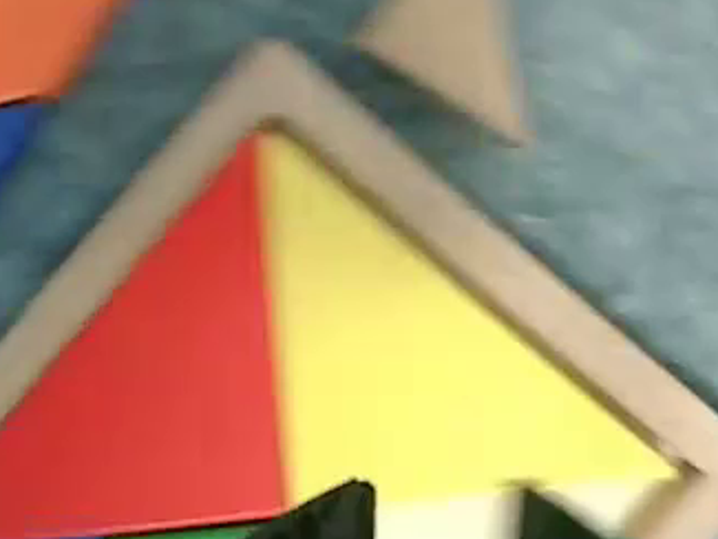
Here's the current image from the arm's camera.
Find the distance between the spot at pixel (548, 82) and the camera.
18.8 cm.

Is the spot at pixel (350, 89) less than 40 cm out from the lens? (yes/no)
Yes.

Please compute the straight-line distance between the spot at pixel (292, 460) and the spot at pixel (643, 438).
6.4 cm.

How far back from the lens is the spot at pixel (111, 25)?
19.2 cm.

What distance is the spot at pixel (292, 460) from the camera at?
17.8 cm.

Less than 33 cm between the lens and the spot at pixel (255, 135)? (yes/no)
Yes.

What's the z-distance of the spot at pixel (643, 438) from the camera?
17.9 cm.

